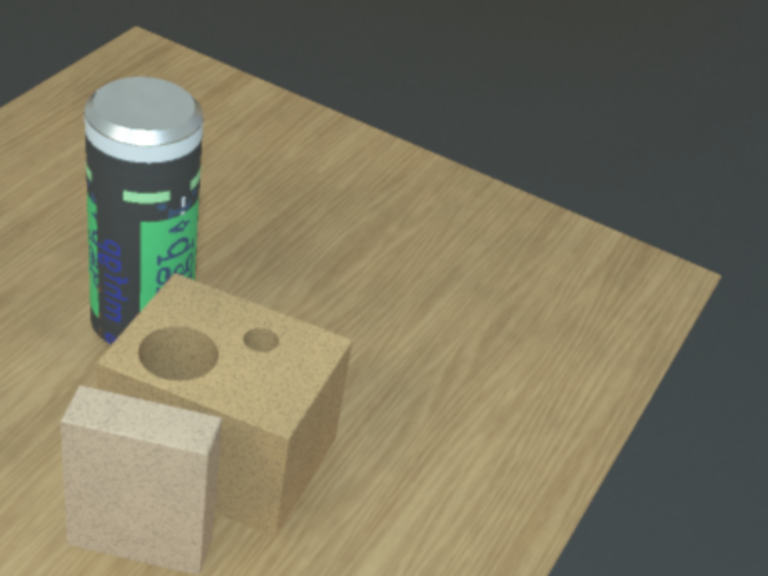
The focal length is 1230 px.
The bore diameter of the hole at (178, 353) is 1.4 inches.
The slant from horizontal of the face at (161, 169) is 90 degrees.
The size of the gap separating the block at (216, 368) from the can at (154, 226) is 0.5 inches.
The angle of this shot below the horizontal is 39 degrees.
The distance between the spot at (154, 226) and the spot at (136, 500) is 5.4 inches.
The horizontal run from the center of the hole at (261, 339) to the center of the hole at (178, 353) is 1.5 inches.
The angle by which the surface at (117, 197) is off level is 90 degrees.
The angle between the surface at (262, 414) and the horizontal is 0 degrees.
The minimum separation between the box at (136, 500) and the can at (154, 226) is 4.0 inches.
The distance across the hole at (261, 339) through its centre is 0.6 inches.
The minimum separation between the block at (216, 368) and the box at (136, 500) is 0.6 inches.
